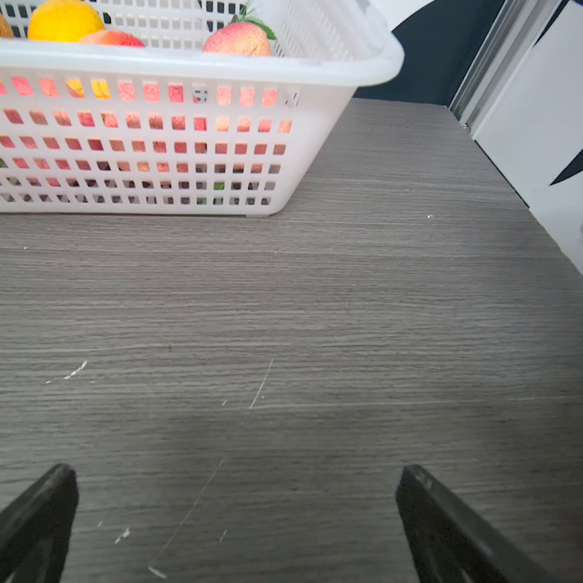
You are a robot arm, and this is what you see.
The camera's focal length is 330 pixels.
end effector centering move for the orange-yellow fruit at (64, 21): Left: 115 millimeters, then up: 139 millimeters
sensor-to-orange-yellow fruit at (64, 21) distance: 203 millimeters
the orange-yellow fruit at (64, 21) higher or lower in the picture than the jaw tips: Higher
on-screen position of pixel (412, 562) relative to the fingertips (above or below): Below
